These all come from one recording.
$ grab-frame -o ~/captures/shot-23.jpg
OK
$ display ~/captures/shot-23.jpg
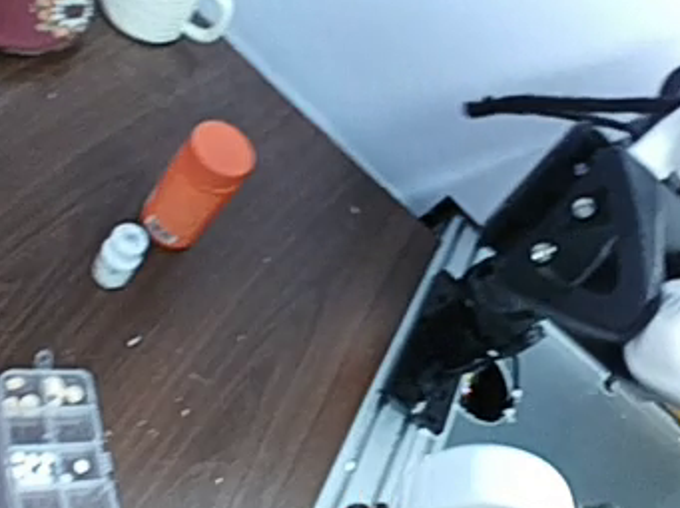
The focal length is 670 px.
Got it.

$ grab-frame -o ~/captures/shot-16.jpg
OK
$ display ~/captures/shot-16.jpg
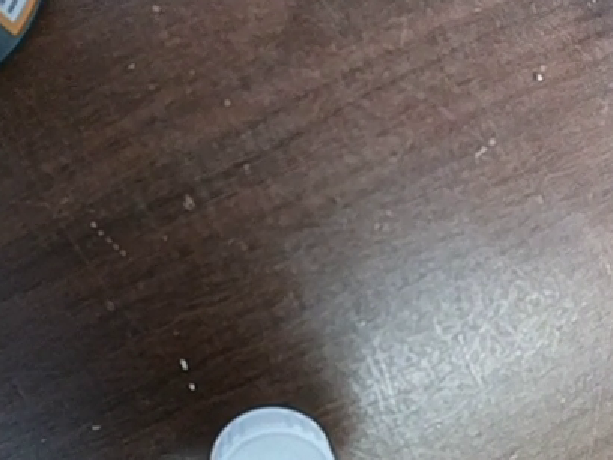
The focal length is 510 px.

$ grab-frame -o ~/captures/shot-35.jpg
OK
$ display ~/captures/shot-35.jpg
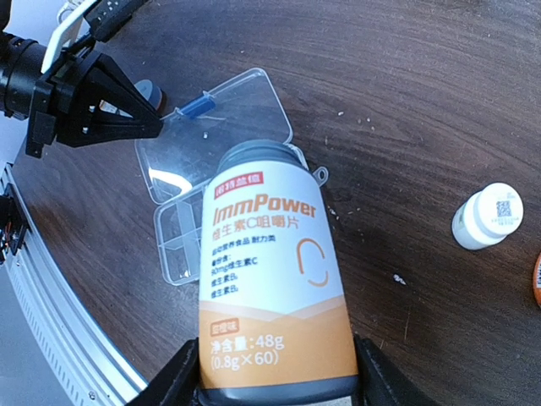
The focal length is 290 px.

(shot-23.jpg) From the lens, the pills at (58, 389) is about 428 millimetres away.
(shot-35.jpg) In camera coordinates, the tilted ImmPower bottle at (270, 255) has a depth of 84 millimetres.
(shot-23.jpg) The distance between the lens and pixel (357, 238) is 700 millimetres.
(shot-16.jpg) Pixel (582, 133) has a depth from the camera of 131 millimetres.
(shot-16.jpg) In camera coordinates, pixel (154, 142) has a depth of 112 millimetres.
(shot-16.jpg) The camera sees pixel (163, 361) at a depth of 114 millimetres.
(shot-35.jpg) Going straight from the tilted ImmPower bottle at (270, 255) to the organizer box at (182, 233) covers 152 millimetres.
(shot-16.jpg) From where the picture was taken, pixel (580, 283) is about 132 millimetres away.
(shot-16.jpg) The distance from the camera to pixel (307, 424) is 115 millimetres.
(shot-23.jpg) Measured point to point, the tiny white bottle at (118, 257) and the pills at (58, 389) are 104 millimetres apart.
